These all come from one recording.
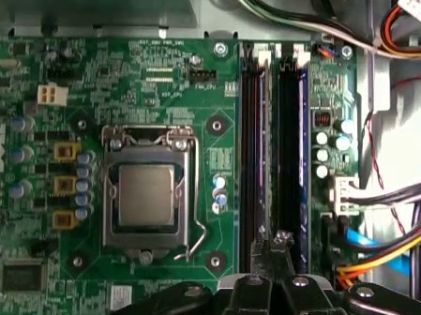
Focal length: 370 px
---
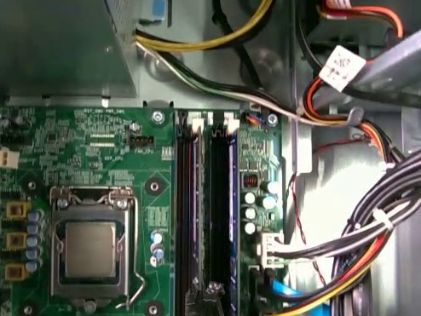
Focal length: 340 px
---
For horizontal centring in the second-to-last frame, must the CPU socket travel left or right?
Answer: right
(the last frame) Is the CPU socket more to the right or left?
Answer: left
